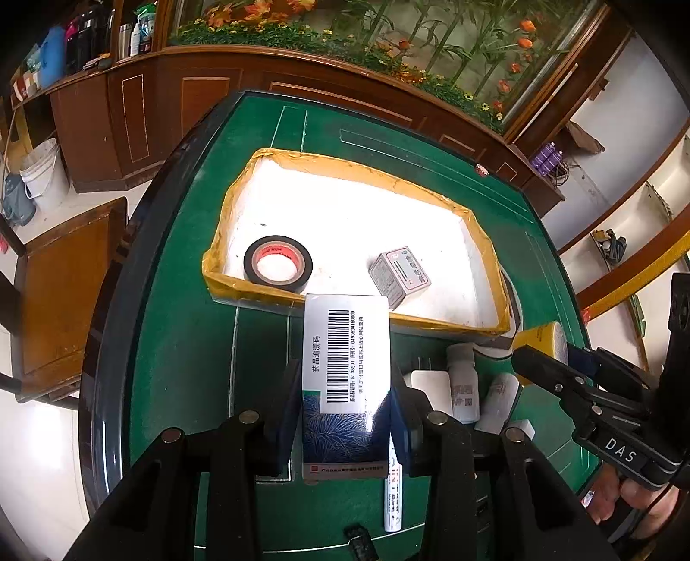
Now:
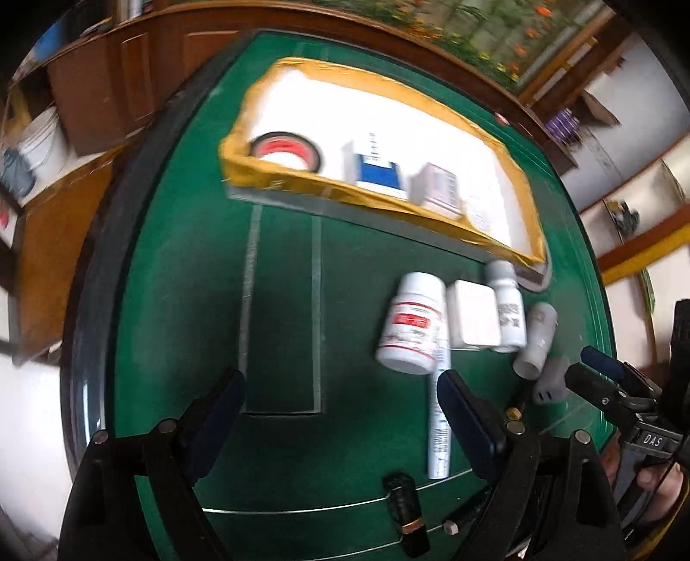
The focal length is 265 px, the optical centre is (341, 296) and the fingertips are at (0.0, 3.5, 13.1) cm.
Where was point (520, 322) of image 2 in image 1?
[473, 400]
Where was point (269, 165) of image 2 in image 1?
[241, 284]
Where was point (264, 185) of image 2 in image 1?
[239, 297]
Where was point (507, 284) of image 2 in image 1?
[464, 365]
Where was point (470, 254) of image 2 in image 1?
[433, 335]
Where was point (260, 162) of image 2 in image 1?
[234, 279]
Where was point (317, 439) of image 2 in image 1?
[289, 500]
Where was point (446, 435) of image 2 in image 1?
[398, 498]
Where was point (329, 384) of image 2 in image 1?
[299, 460]
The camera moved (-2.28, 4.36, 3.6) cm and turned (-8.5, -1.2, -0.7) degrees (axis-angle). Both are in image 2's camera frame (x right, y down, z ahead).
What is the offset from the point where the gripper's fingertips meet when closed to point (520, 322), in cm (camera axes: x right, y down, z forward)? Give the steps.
Match in image 1: (473, 400)
Lens distortion: too large to triangulate
Depth by eye: about 18.4 cm
Right of the camera: about 15.0 cm
Down from the camera: about 2.1 cm
From the fingertips = (right, down, depth) - fingertips = (15.0, 2.1, 18.4) - (0.0, 3.5, 13.1) = (15.0, -1.4, 5.3) cm
Would the fingertips close on that exact spot? no
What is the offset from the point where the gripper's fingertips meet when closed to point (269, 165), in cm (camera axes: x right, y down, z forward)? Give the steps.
Match in image 1: (241, 284)
Lens distortion: too large to triangulate
Depth by eye: about 13.7 cm
Right of the camera: about -4.2 cm
Down from the camera: about -7.6 cm
From the fingertips = (right, down, depth) - fingertips = (-4.2, -7.6, 13.7) - (0.0, 3.5, 13.1) = (-4.2, -11.1, 0.6) cm
Would the fingertips close on that exact spot? no
